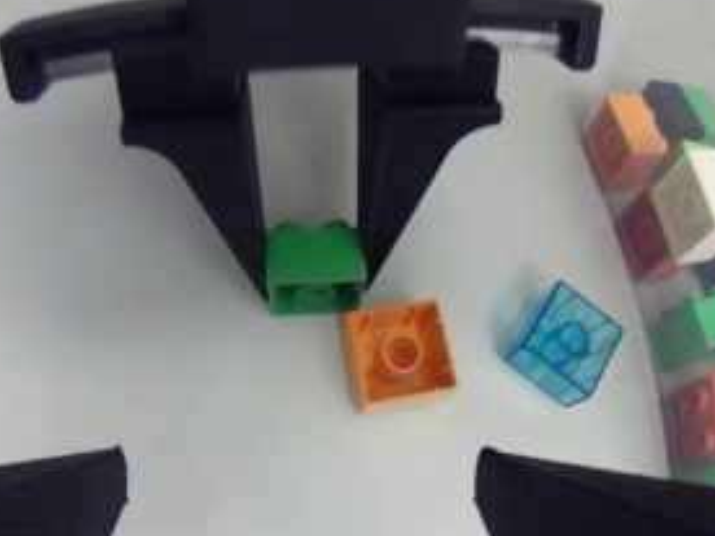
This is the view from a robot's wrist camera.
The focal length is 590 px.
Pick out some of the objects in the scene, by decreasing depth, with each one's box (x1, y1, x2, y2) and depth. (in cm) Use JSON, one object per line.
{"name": "orange toy block", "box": [583, 93, 668, 192], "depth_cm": 21.4}
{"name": "red toy block", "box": [617, 189, 676, 282], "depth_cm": 21.2}
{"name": "orange toy block", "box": [342, 300, 456, 412], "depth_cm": 19.6}
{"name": "translucent blue block", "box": [503, 282, 622, 407], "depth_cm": 19.4}

